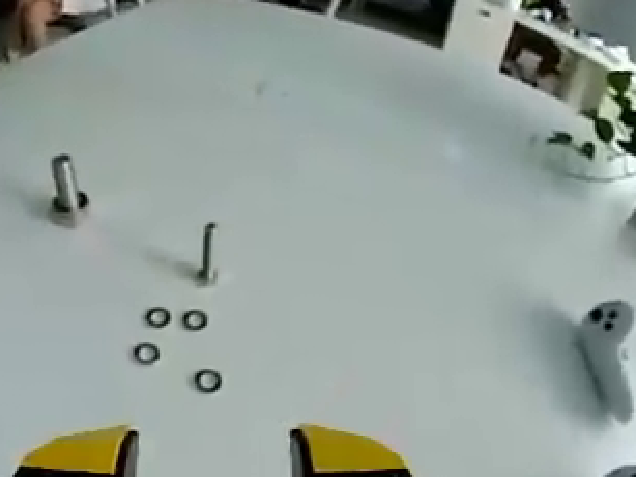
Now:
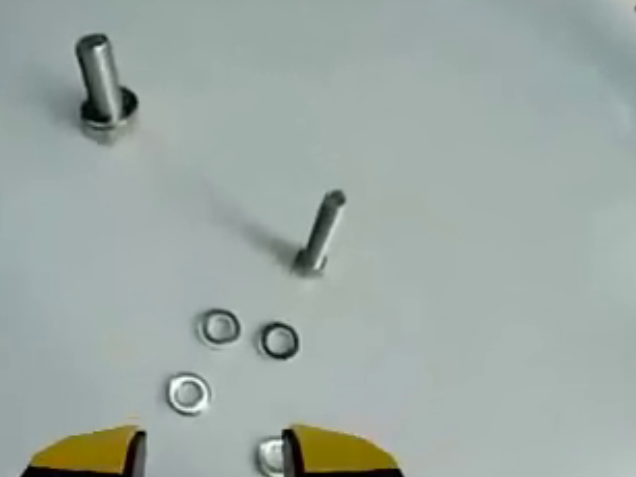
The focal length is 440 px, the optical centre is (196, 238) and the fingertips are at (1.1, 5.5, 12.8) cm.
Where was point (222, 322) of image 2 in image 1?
[161, 314]
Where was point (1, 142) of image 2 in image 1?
out of view
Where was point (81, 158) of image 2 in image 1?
[51, 239]
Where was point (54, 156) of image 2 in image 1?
[30, 239]
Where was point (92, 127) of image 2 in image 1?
[59, 216]
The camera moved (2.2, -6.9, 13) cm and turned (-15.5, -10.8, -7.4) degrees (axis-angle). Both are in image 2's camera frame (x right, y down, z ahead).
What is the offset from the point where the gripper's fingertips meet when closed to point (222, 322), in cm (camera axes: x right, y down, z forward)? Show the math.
Match in image 1: (161, 314)
Lens distortion: small
Corrected for the turn = (161, 314) rotated by (15.5, 10.8, 7.4) degrees = (243, 194)
Disparity in y = 194 - 322 = -128 px
Pixels from centre = 194 - 238 = -44 px
Depth = (focal length * move down - pixels from centre * move ahead) / disparity = (440 * (-6.9) - (-44) * 13) / (-128) = (-3036 - (-572)) / (-128) = -2464 / (-128) = 19.2 cm
Right of the camera = (x - centre x) * depth / focal length = (222 - 196) * 19.2 / 440 = 1.1 cm
Down from the camera = (y - centre y) * depth / focal length = (322 - 238) * 19.2 / 440 = 3.7 cm
From the fingertips = (right, down, depth) - fingertips = (1.1, 3.7, 19.2) - (1.1, 5.5, 12.8) = (0.0, -1.8, 6.4) cm
Between the fingers? no
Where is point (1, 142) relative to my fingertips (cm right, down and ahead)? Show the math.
Match in image 1: out of view, so can't triangulate
Depth: about 25.7 cm
Right of the camera: about -12.5 cm
Down from the camera: about -6.2 cm
From the fingertips = (right, down, depth) - fingertips = (-12.5, -6.2, 25.7) - (1.1, 5.5, 12.8) = (-13.6, -11.7, 12.9) cm
Between the fingers? no
